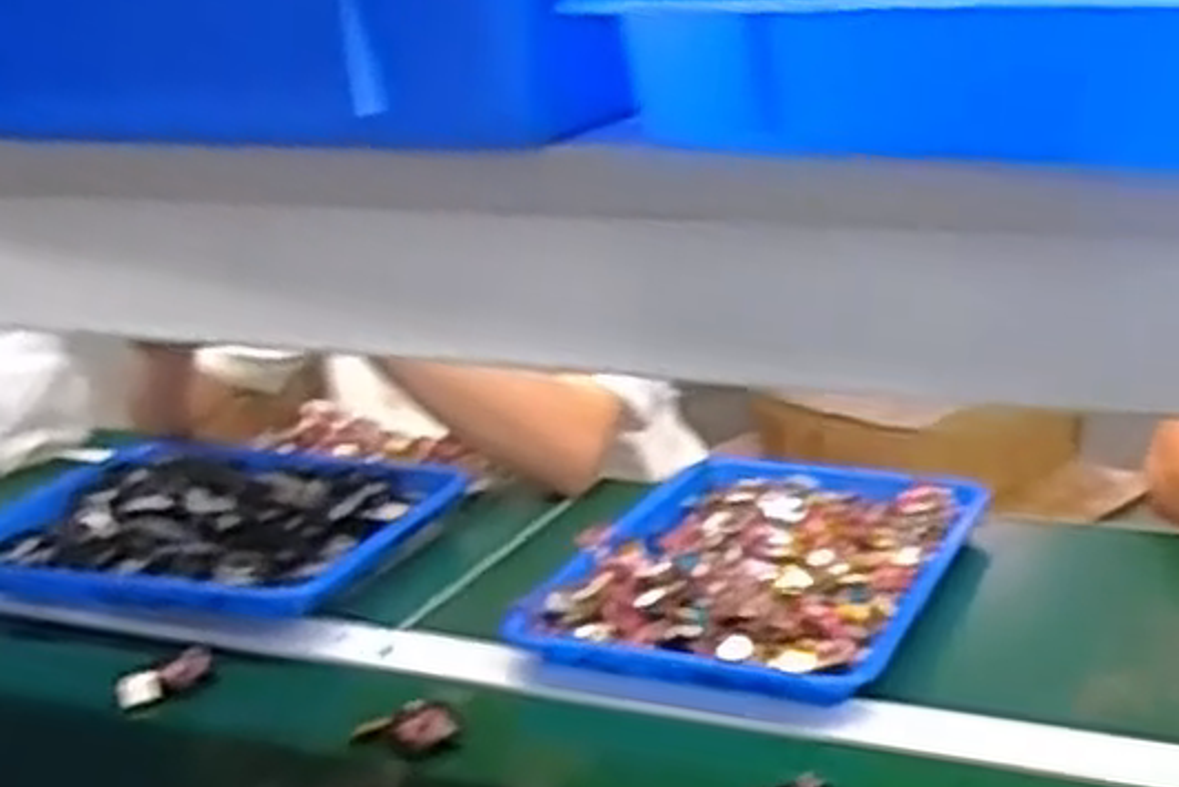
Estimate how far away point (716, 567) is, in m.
1.035
